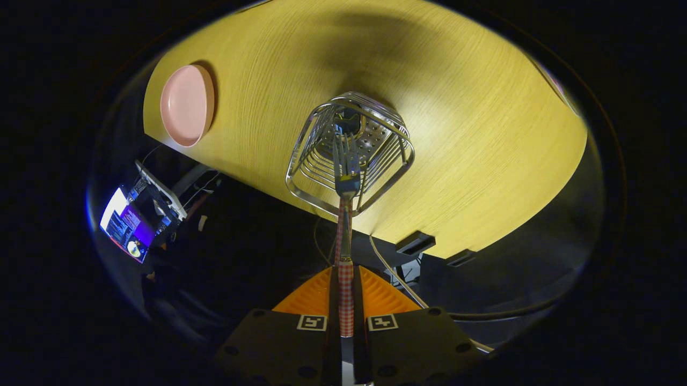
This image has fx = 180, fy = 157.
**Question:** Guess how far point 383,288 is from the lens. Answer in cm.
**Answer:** Around 10.1 centimeters.

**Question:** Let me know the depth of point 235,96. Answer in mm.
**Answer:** Around 170 millimeters.

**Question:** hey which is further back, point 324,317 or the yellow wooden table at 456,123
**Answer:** The yellow wooden table at 456,123.

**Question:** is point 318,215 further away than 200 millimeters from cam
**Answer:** Yes.

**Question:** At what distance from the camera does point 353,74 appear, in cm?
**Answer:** Around 13.8 centimeters.

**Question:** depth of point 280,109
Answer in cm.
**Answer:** Around 18.5 centimeters.

